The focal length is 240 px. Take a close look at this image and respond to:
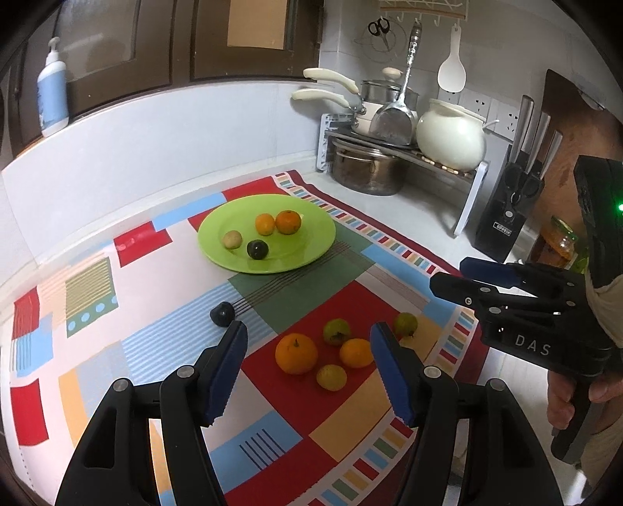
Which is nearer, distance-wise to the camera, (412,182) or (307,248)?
(307,248)

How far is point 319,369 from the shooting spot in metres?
0.209

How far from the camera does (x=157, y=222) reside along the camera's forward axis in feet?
1.242

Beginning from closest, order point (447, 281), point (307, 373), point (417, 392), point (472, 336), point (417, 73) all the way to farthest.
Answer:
point (417, 392)
point (447, 281)
point (307, 373)
point (472, 336)
point (417, 73)

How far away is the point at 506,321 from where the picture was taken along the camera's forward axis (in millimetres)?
81

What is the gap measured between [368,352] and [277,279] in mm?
154

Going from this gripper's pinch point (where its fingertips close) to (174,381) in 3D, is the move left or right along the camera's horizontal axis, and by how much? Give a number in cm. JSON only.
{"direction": "left", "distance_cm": 4.6}

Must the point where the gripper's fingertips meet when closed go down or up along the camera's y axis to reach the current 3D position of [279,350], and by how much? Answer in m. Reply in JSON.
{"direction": "down", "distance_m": 0.045}

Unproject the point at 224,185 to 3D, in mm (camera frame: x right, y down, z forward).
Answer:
(-176, -164, 461)

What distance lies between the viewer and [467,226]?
482 mm

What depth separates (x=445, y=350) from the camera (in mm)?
243

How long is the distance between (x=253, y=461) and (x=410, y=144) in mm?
595

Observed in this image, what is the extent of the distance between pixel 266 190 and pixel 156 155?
9.66 inches

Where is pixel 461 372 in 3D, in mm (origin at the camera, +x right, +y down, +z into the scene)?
(179, 127, 218)

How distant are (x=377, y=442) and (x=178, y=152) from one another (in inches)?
20.42

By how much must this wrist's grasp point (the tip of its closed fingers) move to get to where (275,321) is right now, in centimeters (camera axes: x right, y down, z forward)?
(-3.8, 3.1, 13.4)

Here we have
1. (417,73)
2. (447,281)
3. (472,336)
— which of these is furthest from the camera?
(417,73)

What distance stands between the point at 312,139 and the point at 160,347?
0.581 metres

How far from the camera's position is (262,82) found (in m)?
0.387

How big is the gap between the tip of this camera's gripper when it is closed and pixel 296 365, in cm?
9.2

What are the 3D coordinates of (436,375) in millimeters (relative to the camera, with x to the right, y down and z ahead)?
(45, 39, 69)

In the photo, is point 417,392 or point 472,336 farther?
point 472,336

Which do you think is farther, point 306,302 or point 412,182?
point 412,182

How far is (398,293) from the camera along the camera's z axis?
31.0 cm

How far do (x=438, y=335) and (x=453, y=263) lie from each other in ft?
0.570

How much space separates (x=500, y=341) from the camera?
0.083 meters

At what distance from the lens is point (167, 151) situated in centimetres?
34.6
